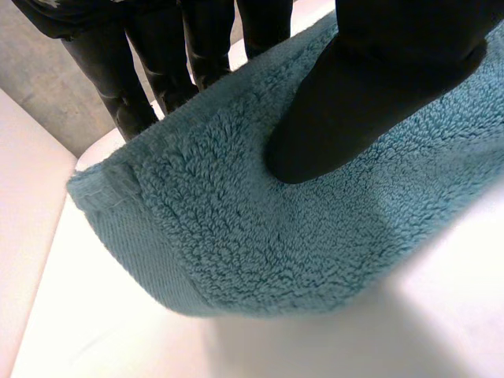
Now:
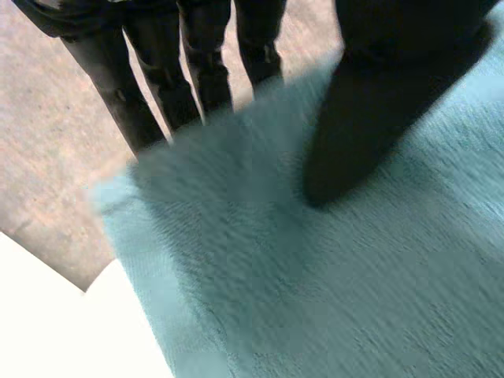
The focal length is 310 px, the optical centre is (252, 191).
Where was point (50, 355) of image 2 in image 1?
[60, 189]
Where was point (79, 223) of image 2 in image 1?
[74, 103]
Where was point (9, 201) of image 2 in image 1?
[17, 75]
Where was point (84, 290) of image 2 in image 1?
[77, 157]
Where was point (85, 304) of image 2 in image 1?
[80, 165]
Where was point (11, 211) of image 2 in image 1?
[18, 83]
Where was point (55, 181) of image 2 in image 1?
[56, 65]
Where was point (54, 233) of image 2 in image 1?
[54, 108]
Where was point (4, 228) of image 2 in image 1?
[14, 97]
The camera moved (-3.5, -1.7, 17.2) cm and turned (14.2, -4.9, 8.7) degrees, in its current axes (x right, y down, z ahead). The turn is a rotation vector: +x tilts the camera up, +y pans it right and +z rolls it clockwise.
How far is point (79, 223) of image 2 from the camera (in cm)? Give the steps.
Same point in image 1: (74, 103)
Lens distortion: small
With the camera's turn undone = (74, 103) rotated by (-14.2, 4.9, -8.7) degrees = (107, 208)
Shift in x = 107 - 79 = 28 px
Pixels from centre = 107 - 252 = -145 px
Depth = (focal length × move right - pixels from centre × move ahead) / shift = (310 × (-3.5) - (-145) × 17.2) / 28 = (-1085 - (-2494)) / 28 = 1409 / 28 = 50.3 cm
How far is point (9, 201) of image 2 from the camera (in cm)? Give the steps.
Same point in image 1: (17, 75)
Lens distortion: small
With the camera's turn undone = (17, 75) rotated by (-14.2, 4.9, -8.7) degrees = (58, 191)
Shift in x = 58 - 9 = 49 px
Pixels from centre = 58 - 252 = -194 px
Depth = (focal length × move right - pixels from centre × move ahead) / shift = (310 × (-3.5) - (-194) × 17.2) / 49 = (-1085 - (-3336.8)) / 49 = 2251.8 / 49 = 46.0 cm
